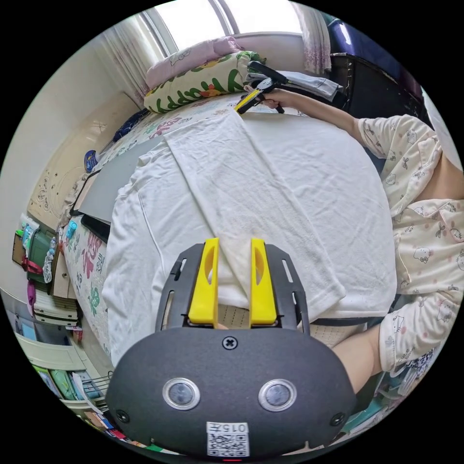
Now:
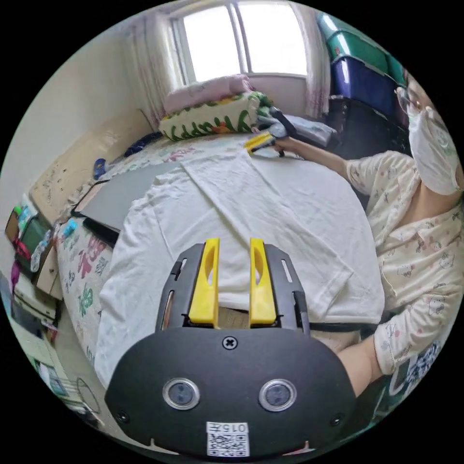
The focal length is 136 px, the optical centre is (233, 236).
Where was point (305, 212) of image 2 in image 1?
[309, 179]
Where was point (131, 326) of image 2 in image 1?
[133, 321]
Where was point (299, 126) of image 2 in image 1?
[299, 80]
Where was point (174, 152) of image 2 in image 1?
[160, 126]
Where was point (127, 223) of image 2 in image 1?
[115, 215]
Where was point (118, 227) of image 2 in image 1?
[109, 220]
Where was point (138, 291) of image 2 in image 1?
[132, 286]
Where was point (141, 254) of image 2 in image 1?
[130, 247]
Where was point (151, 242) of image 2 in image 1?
[137, 233]
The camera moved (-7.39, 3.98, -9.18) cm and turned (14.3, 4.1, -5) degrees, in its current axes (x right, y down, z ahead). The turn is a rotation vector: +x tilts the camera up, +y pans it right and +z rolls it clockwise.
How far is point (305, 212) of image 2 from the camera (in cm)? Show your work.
Match in image 1: (309, 179)
Lens distortion: too large to triangulate
Depth by eye ≈ 54.8 cm
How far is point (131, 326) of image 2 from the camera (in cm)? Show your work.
Match in image 1: (133, 321)
Lens distortion: too large to triangulate
Depth by eye ≈ 34.9 cm
